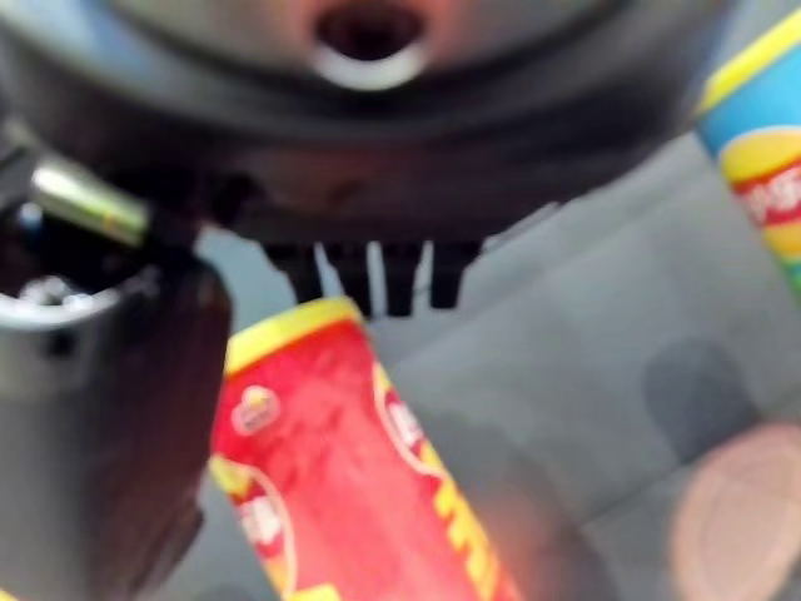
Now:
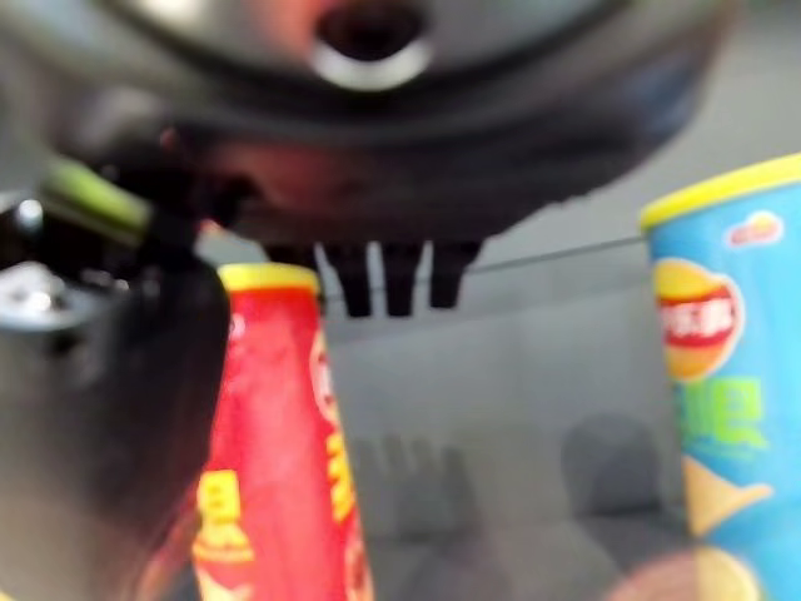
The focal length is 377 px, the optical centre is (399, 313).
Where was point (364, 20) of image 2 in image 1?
on the gripper
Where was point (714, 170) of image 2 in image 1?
hidden
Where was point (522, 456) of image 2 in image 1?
[609, 415]
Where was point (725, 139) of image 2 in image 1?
hidden
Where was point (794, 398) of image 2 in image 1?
out of view
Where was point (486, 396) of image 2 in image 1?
[549, 367]
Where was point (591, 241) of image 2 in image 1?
hidden
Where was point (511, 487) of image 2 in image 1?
[610, 452]
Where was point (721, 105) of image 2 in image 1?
hidden
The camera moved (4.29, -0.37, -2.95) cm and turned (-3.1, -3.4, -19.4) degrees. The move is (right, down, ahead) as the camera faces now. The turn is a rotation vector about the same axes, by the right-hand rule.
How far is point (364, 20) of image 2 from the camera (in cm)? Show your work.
Match in image 1: it moves with the camera, so can't triangulate
Depth ≈ 3.9 cm
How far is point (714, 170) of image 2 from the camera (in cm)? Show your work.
Match in image 1: hidden, so can't triangulate
Depth ≈ 31.4 cm
